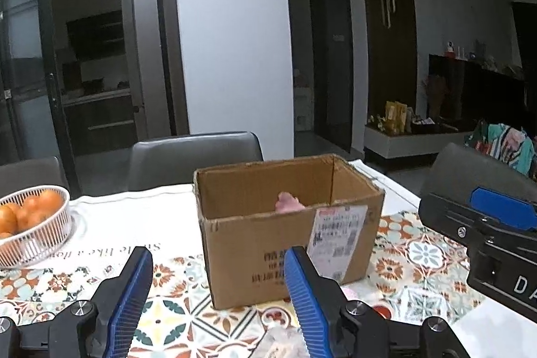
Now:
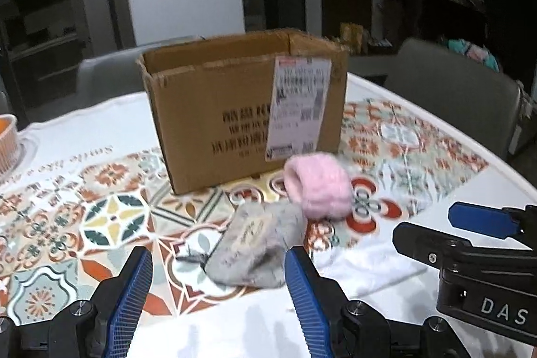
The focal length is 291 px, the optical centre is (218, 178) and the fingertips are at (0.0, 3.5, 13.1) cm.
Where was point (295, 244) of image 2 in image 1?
out of view
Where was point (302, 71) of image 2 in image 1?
[340, 217]
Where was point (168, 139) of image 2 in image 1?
[213, 268]
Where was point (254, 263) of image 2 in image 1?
out of view
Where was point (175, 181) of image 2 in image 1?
[215, 298]
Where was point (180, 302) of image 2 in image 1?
out of view
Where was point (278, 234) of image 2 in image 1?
out of view
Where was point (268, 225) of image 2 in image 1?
[289, 355]
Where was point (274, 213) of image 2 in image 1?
[296, 343]
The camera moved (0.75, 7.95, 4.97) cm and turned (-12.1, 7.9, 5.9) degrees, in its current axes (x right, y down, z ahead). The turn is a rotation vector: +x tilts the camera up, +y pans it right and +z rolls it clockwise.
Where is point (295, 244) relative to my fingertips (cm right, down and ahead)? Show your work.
Same point in image 1: out of view, so can't triangulate
Depth ~ 23.5 cm
Right of the camera ~ 6.5 cm
Down from the camera ~ 5.5 cm
From the fingertips = (right, down, depth) - fingertips = (6.5, 5.5, 23.5) - (0.0, 3.5, 13.1) = (6.5, 2.0, 10.4) cm
Would the fingertips close on that exact spot? no
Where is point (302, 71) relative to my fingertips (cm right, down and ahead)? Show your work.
Same point in image 1: (340, 217)
Lens distortion: too large to triangulate
Depth ~ 29.1 cm
Right of the camera ~ 9.1 cm
Down from the camera ~ -11.6 cm
From the fingertips = (right, down, depth) - fingertips = (9.1, -11.6, 29.1) - (0.0, 3.5, 13.1) = (9.1, -15.1, 16.0) cm
Would the fingertips close on that exact spot? no
